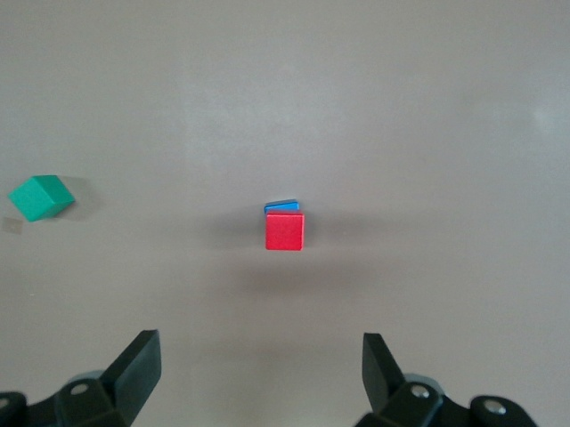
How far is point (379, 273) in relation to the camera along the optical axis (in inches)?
22.27

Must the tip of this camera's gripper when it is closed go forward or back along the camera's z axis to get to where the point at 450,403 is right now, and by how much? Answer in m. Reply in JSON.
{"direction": "back", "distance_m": 0.056}

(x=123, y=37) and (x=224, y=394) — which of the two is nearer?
(x=123, y=37)

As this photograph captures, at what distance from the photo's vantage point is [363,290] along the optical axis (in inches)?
22.43

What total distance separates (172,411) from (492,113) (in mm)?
724

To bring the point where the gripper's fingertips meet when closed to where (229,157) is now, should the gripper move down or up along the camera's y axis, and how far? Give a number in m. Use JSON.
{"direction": "up", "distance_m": 0.149}

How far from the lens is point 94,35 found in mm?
501

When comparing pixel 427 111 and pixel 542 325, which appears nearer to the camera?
pixel 427 111

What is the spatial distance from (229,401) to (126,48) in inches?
23.41

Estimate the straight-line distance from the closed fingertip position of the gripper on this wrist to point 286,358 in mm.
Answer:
460

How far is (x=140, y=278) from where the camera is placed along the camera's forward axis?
1.831ft

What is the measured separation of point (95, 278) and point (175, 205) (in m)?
0.18

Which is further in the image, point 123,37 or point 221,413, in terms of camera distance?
point 221,413

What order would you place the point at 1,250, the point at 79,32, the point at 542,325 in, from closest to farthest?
the point at 79,32 < the point at 1,250 < the point at 542,325

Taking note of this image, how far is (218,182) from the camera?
53.7cm

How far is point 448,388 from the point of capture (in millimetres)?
601

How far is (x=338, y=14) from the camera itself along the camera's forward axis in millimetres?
504

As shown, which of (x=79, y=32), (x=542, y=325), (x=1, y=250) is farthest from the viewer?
(x=542, y=325)

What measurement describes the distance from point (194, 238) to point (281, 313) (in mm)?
189

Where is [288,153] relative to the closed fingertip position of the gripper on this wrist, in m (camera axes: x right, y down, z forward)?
(0.012, -0.155, 0.369)

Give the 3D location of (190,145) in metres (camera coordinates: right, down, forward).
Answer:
(-0.149, -0.107, 0.527)

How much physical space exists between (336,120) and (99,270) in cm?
44.7

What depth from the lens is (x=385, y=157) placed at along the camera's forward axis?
1.762 feet

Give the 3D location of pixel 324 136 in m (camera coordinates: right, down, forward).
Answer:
(0.057, -0.121, 0.530)

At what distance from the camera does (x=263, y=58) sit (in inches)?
20.11

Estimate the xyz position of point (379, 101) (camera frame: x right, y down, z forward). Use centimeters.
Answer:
(14.1, -17.3, 52.4)

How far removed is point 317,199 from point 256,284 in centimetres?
16.9
